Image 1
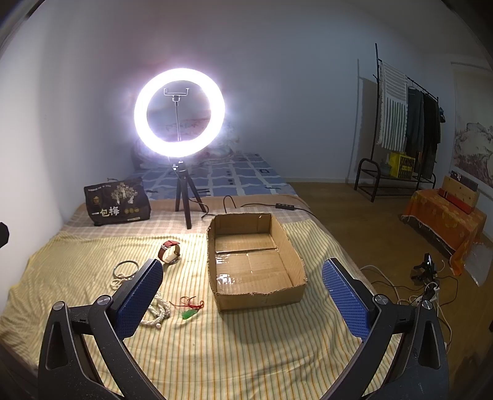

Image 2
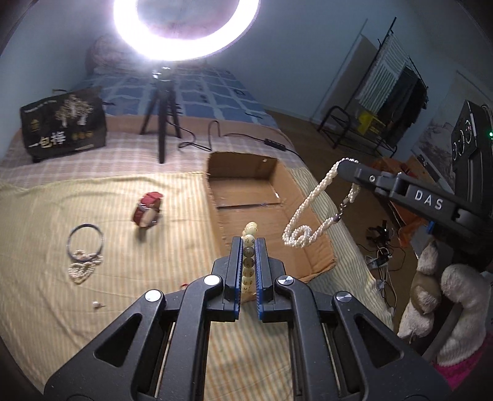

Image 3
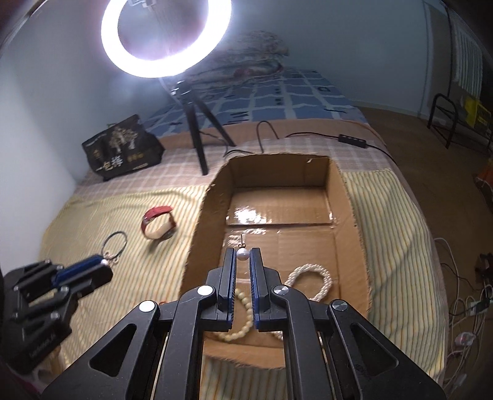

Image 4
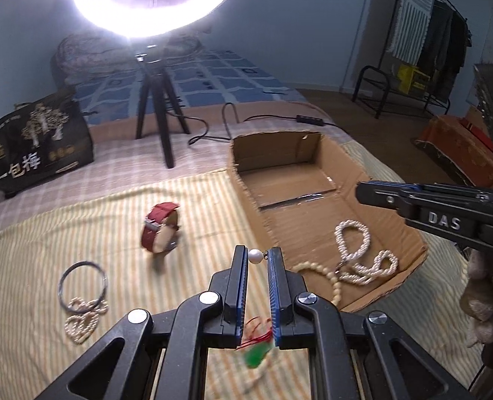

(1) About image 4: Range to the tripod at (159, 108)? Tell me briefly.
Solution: Estimated at 33.1 centimeters.
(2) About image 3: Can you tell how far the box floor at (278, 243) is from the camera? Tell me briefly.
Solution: Maybe 24.6 centimeters.
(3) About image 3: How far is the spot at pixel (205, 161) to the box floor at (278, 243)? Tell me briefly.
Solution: My estimate is 24.2 centimeters.
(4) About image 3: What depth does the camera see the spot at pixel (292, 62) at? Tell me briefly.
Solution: Its depth is about 113.4 centimeters.
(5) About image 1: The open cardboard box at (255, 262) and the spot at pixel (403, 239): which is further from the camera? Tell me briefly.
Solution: The spot at pixel (403, 239) is deeper.
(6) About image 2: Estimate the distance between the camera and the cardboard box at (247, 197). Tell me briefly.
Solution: It's 38.0 centimeters away.
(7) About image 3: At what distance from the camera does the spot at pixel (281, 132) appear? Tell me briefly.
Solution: I'd estimate 44.7 centimeters.
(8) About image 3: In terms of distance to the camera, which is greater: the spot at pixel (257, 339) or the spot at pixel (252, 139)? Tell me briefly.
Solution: The spot at pixel (252, 139).
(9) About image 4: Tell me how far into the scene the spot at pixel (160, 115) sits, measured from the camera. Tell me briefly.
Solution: About 33.6 centimeters.
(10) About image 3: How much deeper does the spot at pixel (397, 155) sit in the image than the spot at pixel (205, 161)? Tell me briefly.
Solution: 41.4 centimeters.
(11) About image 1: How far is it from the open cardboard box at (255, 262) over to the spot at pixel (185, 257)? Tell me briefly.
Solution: About 17.2 centimeters apart.
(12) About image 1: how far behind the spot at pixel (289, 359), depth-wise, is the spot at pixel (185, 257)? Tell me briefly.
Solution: Just about 22.5 centimeters.
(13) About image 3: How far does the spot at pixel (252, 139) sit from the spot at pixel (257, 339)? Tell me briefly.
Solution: Somewhere around 41.6 centimeters.
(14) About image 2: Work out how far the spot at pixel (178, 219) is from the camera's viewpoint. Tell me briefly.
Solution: The camera is 30.2 centimeters from the spot at pixel (178, 219).
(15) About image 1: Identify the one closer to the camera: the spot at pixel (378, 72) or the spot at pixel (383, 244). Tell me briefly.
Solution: Looks like the spot at pixel (383, 244).
